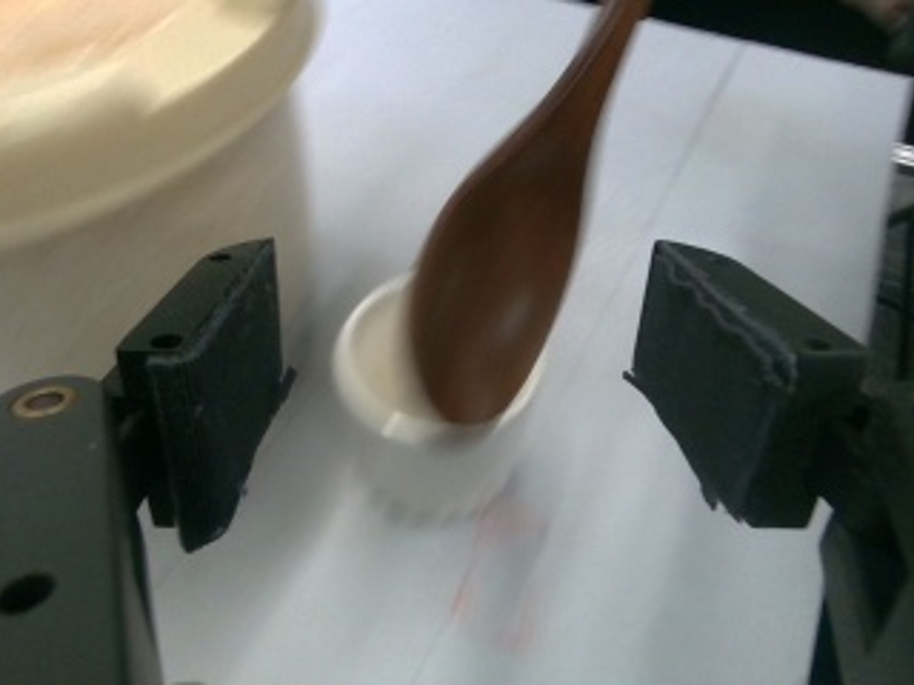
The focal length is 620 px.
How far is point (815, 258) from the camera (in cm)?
31.6
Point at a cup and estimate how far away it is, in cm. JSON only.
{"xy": [435, 463], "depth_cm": 18.4}
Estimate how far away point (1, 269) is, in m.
0.150
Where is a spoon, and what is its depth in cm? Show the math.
Location: (498, 255)
Edge pixels: (462, 182), (579, 221)
Apparent span = √((579 − 462)² + (221 − 182)²) = 123 px
True span ≈ 2.9 cm
Distance = focal length × true span / apparent span = 620 × 2.9 / 123 = 14.6 cm
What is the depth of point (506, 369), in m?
0.170
